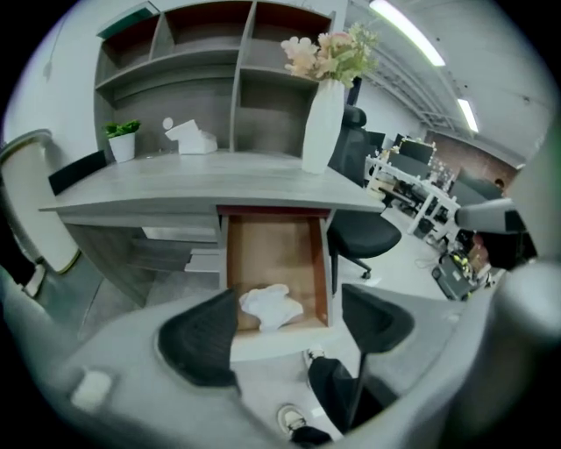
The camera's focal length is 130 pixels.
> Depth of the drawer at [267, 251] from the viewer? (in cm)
Around 27.3 cm.
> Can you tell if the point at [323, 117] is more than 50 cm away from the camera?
No
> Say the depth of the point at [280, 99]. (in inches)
It's 15.5 in away.
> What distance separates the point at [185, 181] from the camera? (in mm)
Estimated at 168 mm.
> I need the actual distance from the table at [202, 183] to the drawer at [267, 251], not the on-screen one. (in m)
Around 0.177 m, point to point.
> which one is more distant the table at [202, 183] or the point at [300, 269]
The point at [300, 269] is further away.
